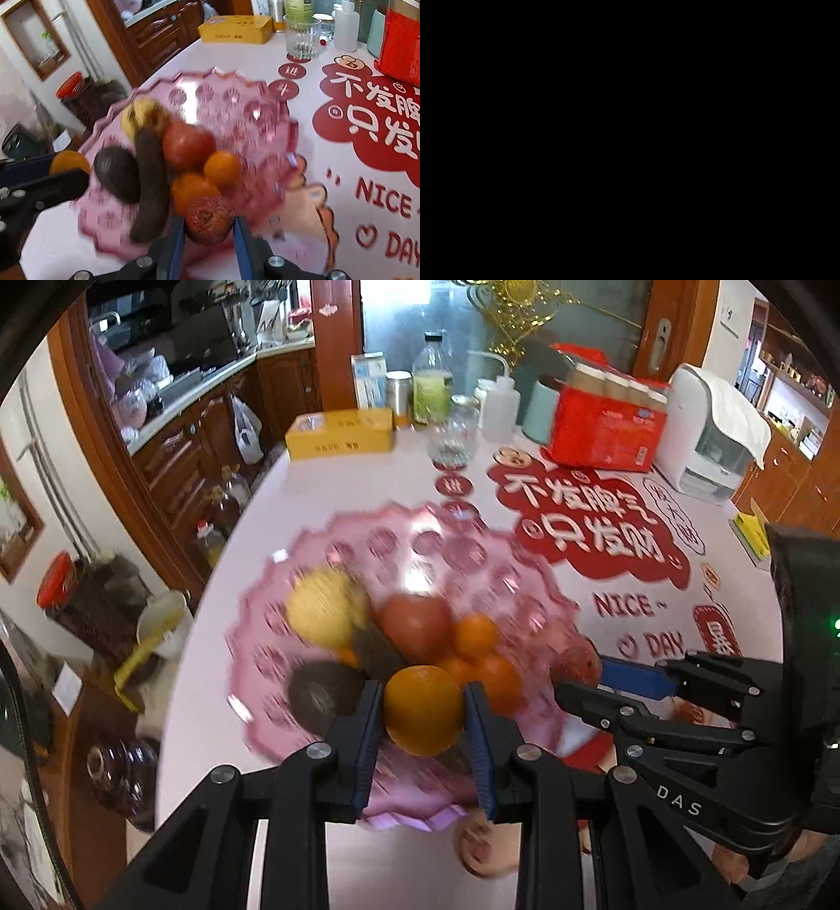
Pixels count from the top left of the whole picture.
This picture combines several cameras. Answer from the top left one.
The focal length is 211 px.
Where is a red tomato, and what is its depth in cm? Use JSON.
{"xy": [188, 147], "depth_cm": 23.0}
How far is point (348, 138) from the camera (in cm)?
25.1
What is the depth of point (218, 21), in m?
0.479
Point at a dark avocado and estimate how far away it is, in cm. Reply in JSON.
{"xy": [117, 174], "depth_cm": 22.0}
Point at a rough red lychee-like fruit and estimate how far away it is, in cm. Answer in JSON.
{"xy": [208, 221], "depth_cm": 11.3}
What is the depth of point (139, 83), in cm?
116.8
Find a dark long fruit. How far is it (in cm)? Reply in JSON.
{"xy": [150, 188], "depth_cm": 22.0}
